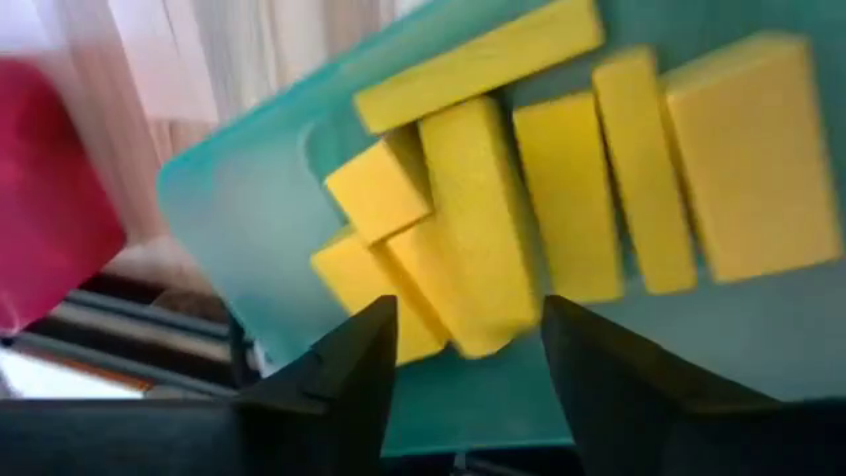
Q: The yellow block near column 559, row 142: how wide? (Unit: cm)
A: 2.3
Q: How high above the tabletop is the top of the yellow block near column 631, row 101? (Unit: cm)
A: 2.8
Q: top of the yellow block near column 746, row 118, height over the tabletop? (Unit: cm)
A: 3.4
